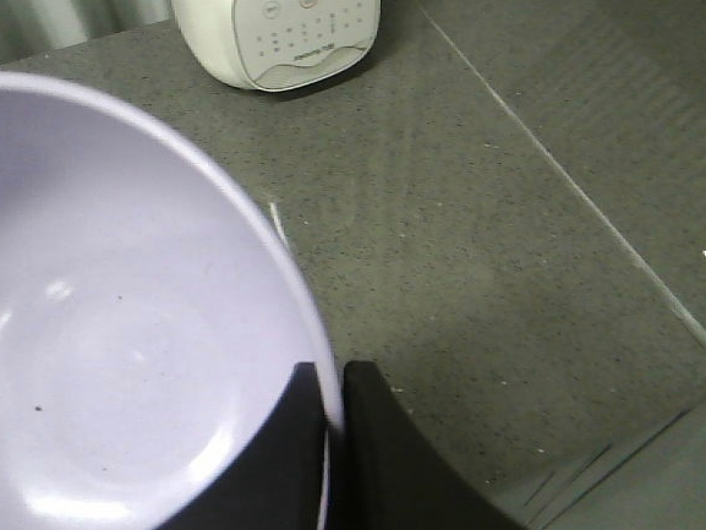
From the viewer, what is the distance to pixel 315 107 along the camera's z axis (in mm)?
692

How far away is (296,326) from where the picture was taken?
0.473ft

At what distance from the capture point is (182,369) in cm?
16.6

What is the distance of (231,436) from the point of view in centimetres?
16.2

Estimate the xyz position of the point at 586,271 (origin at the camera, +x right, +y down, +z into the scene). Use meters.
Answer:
(0.204, 0.005, 0.542)

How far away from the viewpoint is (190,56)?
74.8 cm

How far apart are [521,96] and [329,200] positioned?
257mm

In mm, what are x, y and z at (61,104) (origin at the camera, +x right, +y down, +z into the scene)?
(-58, -32, 121)

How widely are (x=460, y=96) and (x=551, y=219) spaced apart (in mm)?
197

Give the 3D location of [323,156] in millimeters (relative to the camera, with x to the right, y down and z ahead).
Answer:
(-31, -116, 644)

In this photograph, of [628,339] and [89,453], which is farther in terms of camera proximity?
[628,339]

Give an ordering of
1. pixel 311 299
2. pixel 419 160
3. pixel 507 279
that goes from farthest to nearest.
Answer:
pixel 419 160
pixel 507 279
pixel 311 299

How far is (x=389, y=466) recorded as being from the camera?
81 mm

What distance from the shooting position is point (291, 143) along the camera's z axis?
0.657 metres

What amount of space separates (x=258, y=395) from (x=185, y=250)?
42 millimetres

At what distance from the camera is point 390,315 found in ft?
1.722

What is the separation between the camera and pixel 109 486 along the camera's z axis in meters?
0.163

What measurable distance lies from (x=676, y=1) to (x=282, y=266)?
2.767 ft

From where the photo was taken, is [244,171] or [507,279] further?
[244,171]

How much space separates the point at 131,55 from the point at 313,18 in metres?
0.287

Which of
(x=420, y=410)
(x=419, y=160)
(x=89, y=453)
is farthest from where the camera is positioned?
(x=419, y=160)

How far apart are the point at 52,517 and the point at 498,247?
1.518ft

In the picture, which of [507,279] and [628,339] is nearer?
[628,339]
